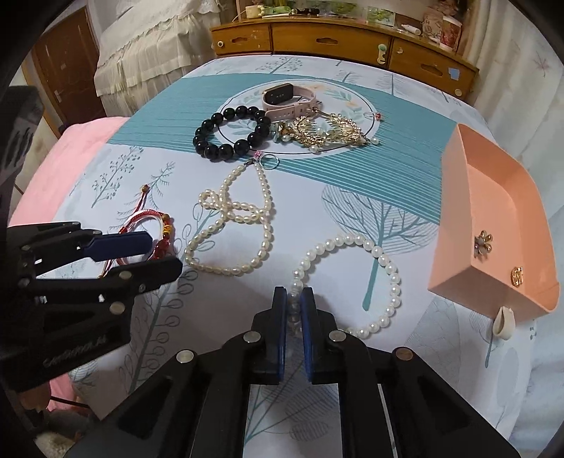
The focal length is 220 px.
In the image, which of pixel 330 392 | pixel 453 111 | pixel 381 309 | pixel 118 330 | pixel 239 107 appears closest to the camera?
pixel 118 330

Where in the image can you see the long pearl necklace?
[261, 215]

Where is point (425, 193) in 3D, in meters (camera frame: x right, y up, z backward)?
(0.122, 0.044, -0.165)

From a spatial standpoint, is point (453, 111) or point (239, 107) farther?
point (453, 111)

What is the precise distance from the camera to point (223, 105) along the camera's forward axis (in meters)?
0.247

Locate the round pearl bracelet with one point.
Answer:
(388, 268)

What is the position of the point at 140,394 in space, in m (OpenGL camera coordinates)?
(-0.048, -0.049, -0.043)

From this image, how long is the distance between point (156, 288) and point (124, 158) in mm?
235

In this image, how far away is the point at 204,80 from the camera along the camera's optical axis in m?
0.315

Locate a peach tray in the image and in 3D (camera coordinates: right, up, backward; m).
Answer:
(455, 226), at (0.115, 0.011, -0.119)

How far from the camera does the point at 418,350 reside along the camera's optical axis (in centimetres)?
11.1

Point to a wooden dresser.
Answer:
(335, 39)

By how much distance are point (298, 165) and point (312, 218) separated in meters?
0.057

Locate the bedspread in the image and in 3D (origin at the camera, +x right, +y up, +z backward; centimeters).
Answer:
[353, 183], at (5.2, 4.9, -17.1)

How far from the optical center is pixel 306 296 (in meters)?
0.112

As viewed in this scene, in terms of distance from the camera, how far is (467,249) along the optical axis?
3.60 inches

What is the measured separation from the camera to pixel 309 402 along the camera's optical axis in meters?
0.103

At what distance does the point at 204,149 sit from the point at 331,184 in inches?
5.01

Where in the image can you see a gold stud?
(517, 277)

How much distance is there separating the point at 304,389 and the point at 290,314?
4.9cm

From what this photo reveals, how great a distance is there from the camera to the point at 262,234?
15.4 centimetres

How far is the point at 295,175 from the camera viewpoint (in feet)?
0.580

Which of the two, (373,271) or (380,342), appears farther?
(373,271)
